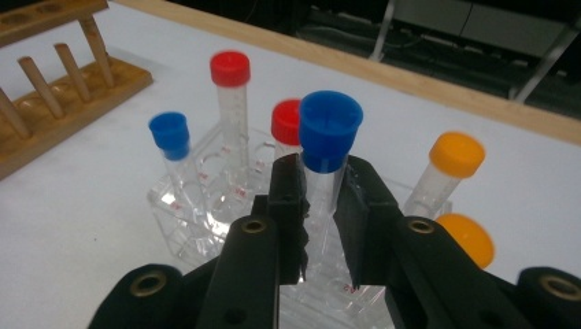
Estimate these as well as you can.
Q: Someone ordered these by distance from the lens, farthest first: the orange-capped tube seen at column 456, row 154, then the blue cap seen at column 332, row 113. Is that correct or wrong?
A: correct
Q: If the orange-capped tube and the blue cap seen at column 332, row 113 were lined up directly in front of the lens without changing how far each is from it, which would stay fully visible, the blue cap seen at column 332, row 113 or the orange-capped tube?
A: the blue cap
Q: If the orange-capped tube were pushed sideways until it fit snugly against the blue cap seen at column 332, row 113, which way would it travel in the photo, left or right?
A: left
Q: To make space for a caption beside the orange-capped tube, away from the blue cap seen at column 332, row 113, should the image be padded on the right or left edge?
A: right
